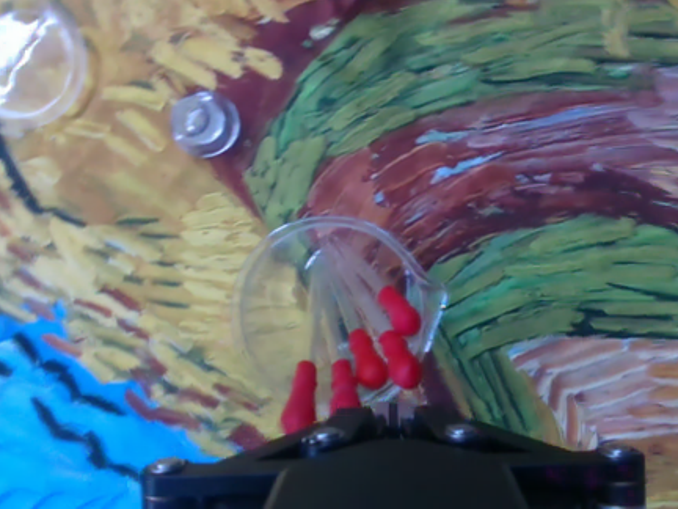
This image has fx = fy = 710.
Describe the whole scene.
A clear container holding several red-tipped sticks stands on a surface painted with thick strokes of yellow, green, maroon and blue. Two other clear objects are toward the upper left, one of them cut off by the edge of the photo. Part of a black gripper shows at the bottom.
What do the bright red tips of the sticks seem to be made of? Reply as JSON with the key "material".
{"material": "rubber or plastic"}
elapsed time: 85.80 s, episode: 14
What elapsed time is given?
The elapsed time given is 85.80 s.
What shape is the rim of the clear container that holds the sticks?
The rim is roughly circular, with a small pointed spout on one side.
How far away from the viewer does the item at column 206, row 124 sit (cm)?
40.6 centimetres
Judging by the image, how wide do you think the item at column 206, row 124 is (cm)?
4.0 centimetres
